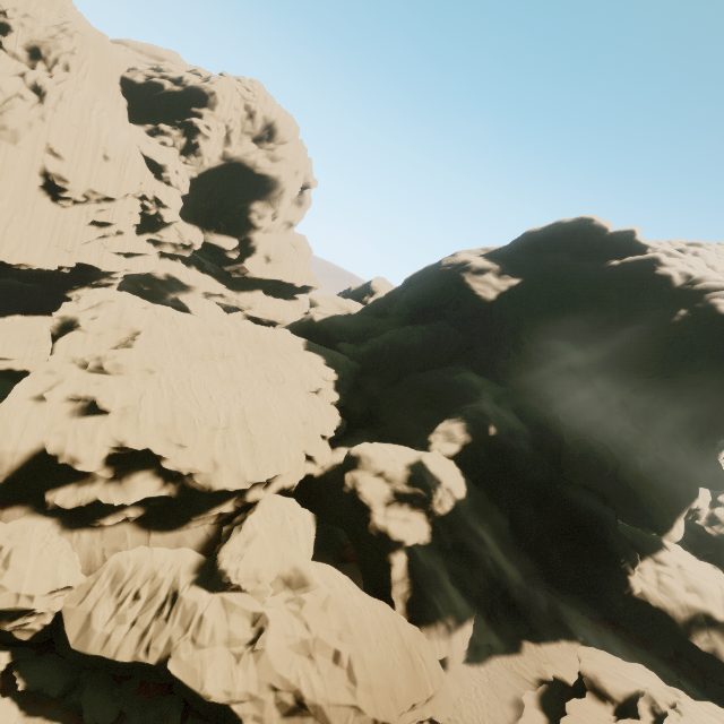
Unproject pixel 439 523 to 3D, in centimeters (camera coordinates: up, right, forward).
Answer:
(-1159, 557, 2603)

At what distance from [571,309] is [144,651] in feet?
158

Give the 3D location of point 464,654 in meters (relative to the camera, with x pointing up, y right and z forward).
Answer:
(-19.77, 6.92, 24.47)

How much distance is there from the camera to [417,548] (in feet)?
81.5

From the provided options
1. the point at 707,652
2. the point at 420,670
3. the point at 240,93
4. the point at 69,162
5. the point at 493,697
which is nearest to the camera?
the point at 420,670

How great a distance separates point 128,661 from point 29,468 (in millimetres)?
12710

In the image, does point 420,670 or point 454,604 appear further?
point 454,604

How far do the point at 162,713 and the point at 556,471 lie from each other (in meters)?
33.5

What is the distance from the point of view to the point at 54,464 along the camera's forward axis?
2261cm

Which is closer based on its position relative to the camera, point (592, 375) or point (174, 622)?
point (174, 622)

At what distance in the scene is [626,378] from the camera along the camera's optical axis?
1399 inches

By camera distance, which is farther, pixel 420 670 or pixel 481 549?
pixel 481 549

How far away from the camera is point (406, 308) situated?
167 feet

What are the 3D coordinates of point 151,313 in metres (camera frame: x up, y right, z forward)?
(4.77, -20.93, 35.91)

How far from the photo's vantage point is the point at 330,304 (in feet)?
223

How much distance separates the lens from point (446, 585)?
24.2 m

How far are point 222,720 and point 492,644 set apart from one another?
18.9 metres

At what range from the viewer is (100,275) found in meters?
57.2

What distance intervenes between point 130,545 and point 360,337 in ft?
119

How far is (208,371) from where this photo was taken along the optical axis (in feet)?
104

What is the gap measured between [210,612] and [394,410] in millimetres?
23781

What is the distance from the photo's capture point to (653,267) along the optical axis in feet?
131

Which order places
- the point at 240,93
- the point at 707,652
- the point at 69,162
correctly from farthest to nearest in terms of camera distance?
the point at 240,93 → the point at 69,162 → the point at 707,652
